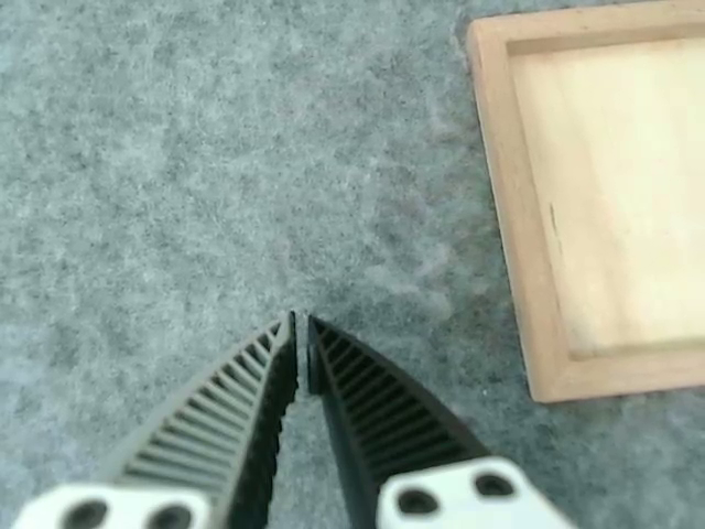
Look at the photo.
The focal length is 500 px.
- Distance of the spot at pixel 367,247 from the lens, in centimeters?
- ~14.1 cm
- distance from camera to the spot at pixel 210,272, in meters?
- ~0.142 m
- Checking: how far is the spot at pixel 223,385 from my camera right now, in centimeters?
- ~9.9 cm
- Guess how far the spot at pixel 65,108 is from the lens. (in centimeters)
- ~15.4 cm
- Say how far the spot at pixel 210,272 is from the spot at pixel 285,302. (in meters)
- ~0.023 m
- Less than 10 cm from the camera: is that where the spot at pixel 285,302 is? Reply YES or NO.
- NO
